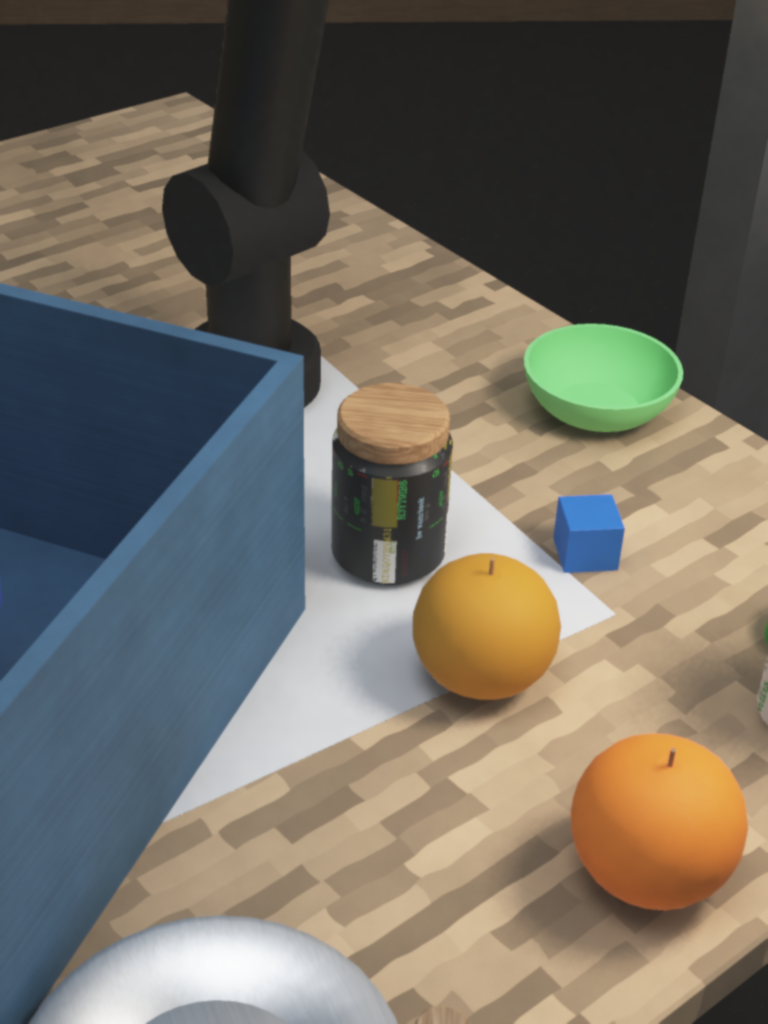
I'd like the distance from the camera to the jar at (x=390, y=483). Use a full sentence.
The jar at (x=390, y=483) appears at a camera distance of 81.7 cm.
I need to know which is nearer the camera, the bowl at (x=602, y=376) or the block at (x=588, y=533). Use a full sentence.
The bowl at (x=602, y=376) and the block at (x=588, y=533) differ in depth, and the closer of them is the block.
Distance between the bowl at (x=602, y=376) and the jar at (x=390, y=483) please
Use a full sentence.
The segment joining the bowl at (x=602, y=376) and the jar at (x=390, y=483) has a length of 28.1 cm.
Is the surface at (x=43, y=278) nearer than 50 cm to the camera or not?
No.
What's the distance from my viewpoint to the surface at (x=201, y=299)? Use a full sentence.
The image puts the surface at (x=201, y=299) at a depth of 112.4 cm.
